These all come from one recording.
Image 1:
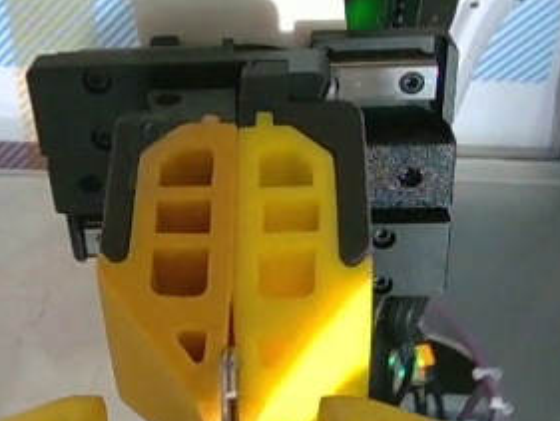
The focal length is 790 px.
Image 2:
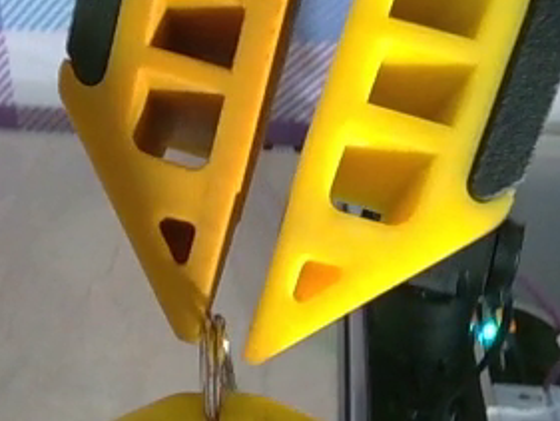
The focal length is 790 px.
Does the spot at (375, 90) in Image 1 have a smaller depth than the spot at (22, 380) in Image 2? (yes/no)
yes
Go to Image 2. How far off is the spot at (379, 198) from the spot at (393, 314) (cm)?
40.4
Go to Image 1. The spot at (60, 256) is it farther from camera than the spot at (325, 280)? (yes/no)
yes
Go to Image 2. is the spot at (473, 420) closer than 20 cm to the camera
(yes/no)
no
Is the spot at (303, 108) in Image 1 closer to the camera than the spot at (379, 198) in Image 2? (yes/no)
no
